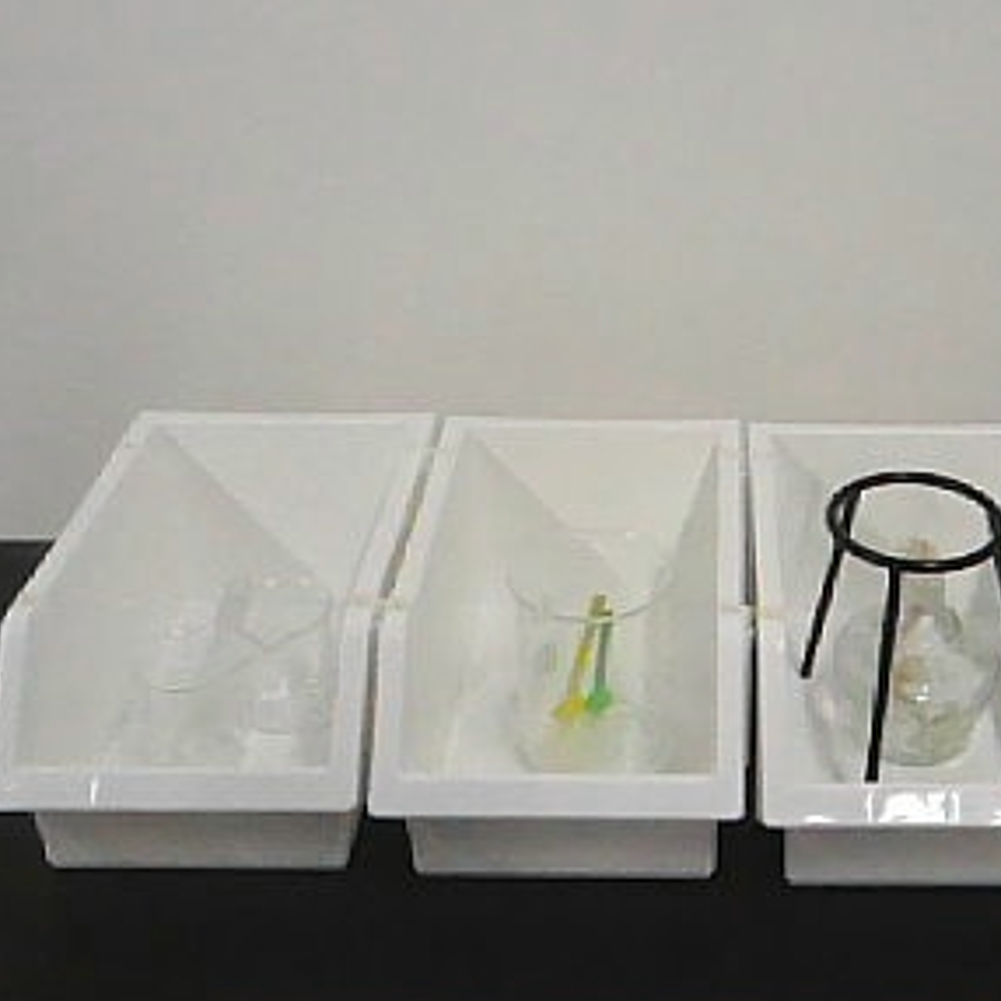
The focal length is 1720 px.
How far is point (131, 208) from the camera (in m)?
0.91
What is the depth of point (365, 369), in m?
0.95
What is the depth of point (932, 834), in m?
0.72
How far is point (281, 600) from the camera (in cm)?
92.0
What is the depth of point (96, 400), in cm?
96.3
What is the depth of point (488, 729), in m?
0.83
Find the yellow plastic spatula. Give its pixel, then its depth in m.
(575, 701), 0.823 m
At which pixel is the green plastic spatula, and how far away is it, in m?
(600, 698), 0.830 m
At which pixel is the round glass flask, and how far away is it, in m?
(943, 624), 0.808 m
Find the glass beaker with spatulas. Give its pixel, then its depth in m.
(582, 691), 0.819 m
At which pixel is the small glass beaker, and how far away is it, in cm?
(215, 663), 87.5 cm
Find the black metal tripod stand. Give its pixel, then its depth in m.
(943, 477), 0.882 m
